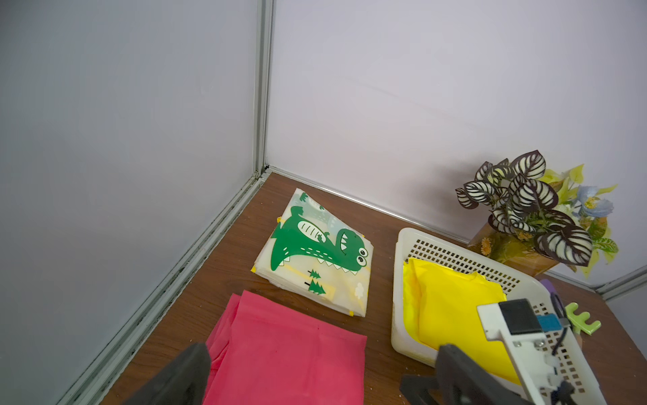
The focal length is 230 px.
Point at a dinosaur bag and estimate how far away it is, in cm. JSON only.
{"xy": [313, 259], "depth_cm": 46.4}
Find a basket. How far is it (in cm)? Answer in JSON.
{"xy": [419, 245], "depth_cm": 54.0}
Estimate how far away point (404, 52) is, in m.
0.501
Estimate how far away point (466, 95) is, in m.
0.522
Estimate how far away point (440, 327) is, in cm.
42.9
